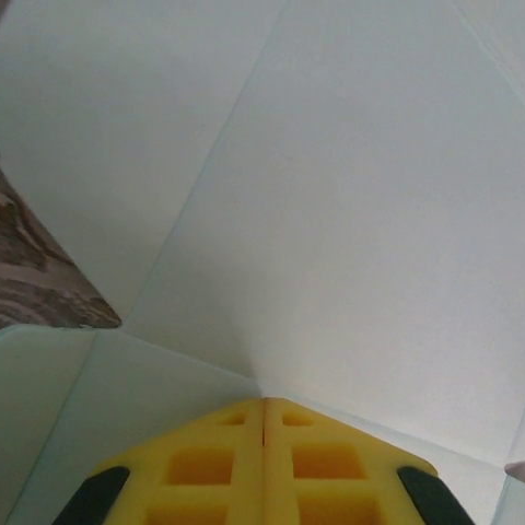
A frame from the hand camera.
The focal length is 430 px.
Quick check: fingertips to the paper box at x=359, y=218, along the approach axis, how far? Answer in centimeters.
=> 3.0 cm
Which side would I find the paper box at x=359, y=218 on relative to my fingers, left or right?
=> right
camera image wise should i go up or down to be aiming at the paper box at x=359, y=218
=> up
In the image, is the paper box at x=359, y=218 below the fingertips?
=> no
